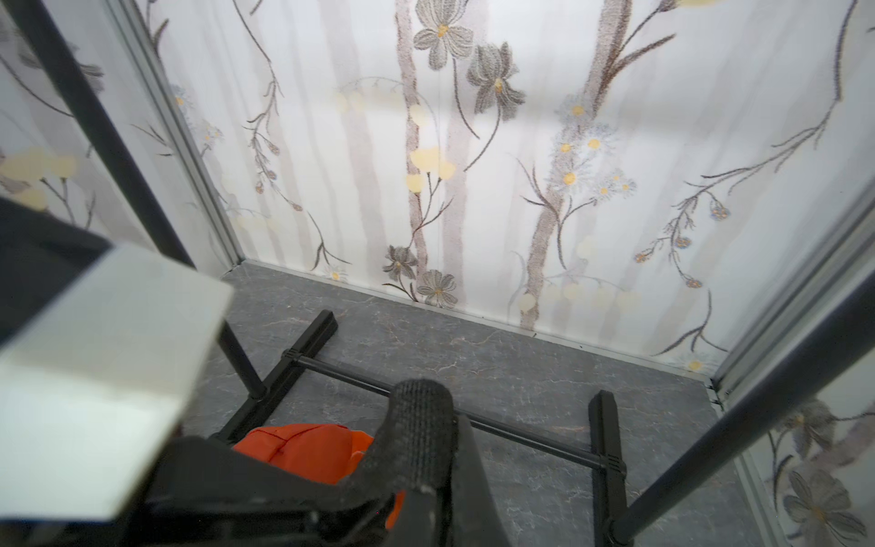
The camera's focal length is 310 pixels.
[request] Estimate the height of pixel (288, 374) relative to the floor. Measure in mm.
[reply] Pixel (288, 374) is 24 mm above the floor.
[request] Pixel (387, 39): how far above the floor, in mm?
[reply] Pixel (387, 39) is 500 mm above the floor.
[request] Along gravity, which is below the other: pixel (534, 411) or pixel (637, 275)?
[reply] The one that's lower is pixel (534, 411).
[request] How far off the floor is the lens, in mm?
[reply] The lens's height over the floor is 519 mm.
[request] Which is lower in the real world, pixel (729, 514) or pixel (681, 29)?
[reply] The one that's lower is pixel (729, 514).
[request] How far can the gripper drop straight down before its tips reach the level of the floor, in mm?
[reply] To bring its tips level with the floor, the hand must descend 422 mm.
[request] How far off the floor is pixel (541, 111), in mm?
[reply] Relative to the floor, the height of pixel (541, 111) is 418 mm.
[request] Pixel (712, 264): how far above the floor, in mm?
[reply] Relative to the floor, the height of pixel (712, 264) is 216 mm.
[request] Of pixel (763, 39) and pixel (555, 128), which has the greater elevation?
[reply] The one that's higher is pixel (763, 39).
